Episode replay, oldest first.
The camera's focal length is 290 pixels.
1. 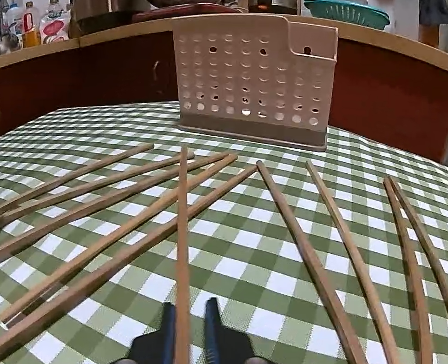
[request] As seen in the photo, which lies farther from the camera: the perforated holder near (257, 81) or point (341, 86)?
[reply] Point (341, 86)
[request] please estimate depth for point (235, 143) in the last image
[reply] 12.4 inches
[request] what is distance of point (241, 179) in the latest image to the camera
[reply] 9.2 inches
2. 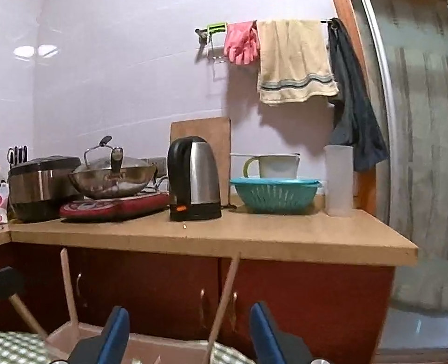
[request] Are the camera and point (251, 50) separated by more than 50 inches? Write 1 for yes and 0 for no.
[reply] 0
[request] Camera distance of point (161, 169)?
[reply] 47.5 inches
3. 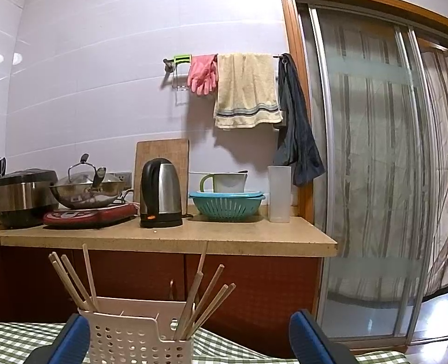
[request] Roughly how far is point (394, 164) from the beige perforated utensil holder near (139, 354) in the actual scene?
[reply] 64.8 inches
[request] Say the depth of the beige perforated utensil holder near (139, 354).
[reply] 14.3 inches
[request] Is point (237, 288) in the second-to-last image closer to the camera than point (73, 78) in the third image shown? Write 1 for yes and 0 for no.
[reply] 1
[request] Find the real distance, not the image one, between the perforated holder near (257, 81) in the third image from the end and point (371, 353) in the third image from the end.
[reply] 10.5 inches
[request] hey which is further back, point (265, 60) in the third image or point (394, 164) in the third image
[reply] Point (394, 164) in the third image
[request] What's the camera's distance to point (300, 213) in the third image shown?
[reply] 48.9 inches
